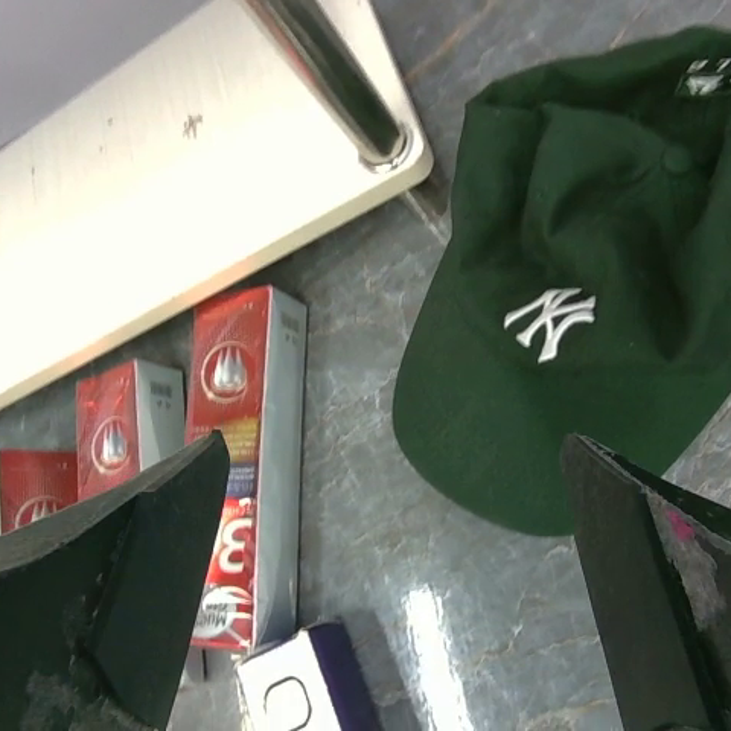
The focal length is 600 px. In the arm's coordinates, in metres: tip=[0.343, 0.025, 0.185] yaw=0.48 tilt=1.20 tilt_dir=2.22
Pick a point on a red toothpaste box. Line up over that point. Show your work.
Red toothpaste box: at (248, 334)
Where the gripper would land: (520, 496)
Gap right in the picture: about -0.146 m
Gap up in the picture: about 0.095 m
Picture right, in the arm's axes = (cos(yaw), sin(yaw)) = (cos(0.48), sin(0.48)) = (0.887, 0.462)
Picture up, in the arm's axes = (-sin(yaw), cos(yaw)) = (-0.462, 0.887)
Move = gap right * picture right + gap up * picture up = -0.146 * (0.887, 0.462) + 0.095 * (-0.462, 0.887) = (-0.173, 0.017) m
Goal = tip + move = (0.343, 0.025) + (-0.173, 0.017) = (0.170, 0.042) m
Distance to move = sqrt((-0.173)^2 + 0.017^2) = 0.174 m
Lined up to begin with (within 0.02 m)? 0.174 >= 0.02, so no
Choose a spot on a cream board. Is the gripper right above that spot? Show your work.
Cream board: at (198, 166)
Where the gripper would land: (520, 496)
Gap right in the picture: about -0.171 m
Gap up in the picture: about 0.197 m
Picture right, in the arm's axes = (cos(yaw), sin(yaw)) = (cos(0.48), sin(0.48)) = (0.887, 0.462)
Picture up, in the arm's axes = (-sin(yaw), cos(yaw)) = (-0.462, 0.887)
Move = gap right * picture right + gap up * picture up = -0.171 * (0.887, 0.462) + 0.197 * (-0.462, 0.887) = (-0.243, 0.096) m
Goal = tip + move = (0.343, 0.025) + (-0.243, 0.096) = (0.100, 0.121) m
Distance to move = sqrt((-0.243)^2 + 0.096^2) = 0.261 m
Lined up (within 0.02 m)? 0.261 >= 0.02, so no
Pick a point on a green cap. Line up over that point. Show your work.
Green cap: at (658, 194)
Where the gripper would land: (520, 496)
Gap right in the picture: about 0.076 m
Gap up in the picture: about 0.128 m
Picture right, in the arm's axes = (cos(yaw), sin(yaw)) = (cos(0.48), sin(0.48)) = (0.887, 0.462)
Picture up, in the arm's axes = (-sin(yaw), cos(yaw)) = (-0.462, 0.887)
Move = gap right * picture right + gap up * picture up = 0.076 * (0.887, 0.462) + 0.128 * (-0.462, 0.887) = (0.008, 0.149) m
Goal = tip + move = (0.343, 0.025) + (0.008, 0.149) = (0.351, 0.174) m
Distance to move = sqrt(0.008^2 + 0.149^2) = 0.149 m
Lined up to begin with (within 0.02 m)? 0.149 >= 0.02, so no
